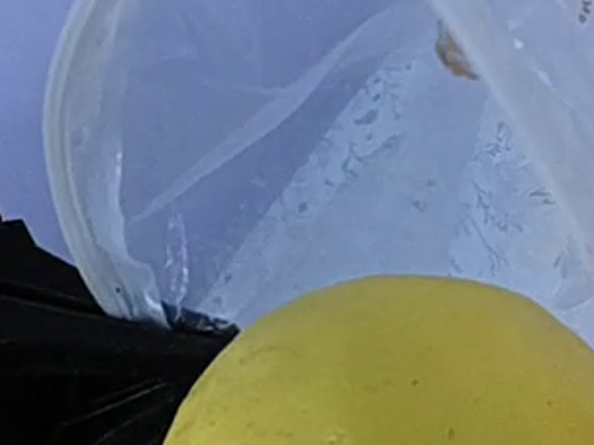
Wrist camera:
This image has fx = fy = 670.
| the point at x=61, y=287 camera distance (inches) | 5.7 |
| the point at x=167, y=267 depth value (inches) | 5.8 |
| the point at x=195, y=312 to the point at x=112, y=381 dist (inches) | 1.1 |
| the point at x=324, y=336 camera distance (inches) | 3.2 |
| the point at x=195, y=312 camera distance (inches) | 5.7 |
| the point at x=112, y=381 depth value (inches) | 6.0 |
